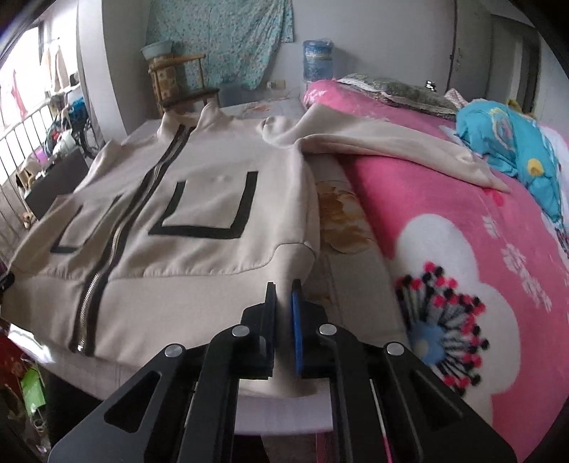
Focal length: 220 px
Which is closer: pixel (280,134), the pink flowered blanket at (462,249)?
pink flowered blanket at (462,249)
Where along the depth axis is the pillow at (402,93), counting from the camera? Use metres. Just the number.
0.521
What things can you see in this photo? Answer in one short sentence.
A beige jacket with black trim lies on a bed with pink flowered bedding, with pillows, a chair, a large water bottle and a teal cloth behind it, and black gripper fingers in front.
is pixel (154,213) closer than 0.42 metres to the camera
Yes
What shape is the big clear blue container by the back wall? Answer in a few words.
Roughly cylindrical
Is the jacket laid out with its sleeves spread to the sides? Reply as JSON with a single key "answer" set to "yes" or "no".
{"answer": "yes"}
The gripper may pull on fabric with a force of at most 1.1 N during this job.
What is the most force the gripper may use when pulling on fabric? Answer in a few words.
1.1 N
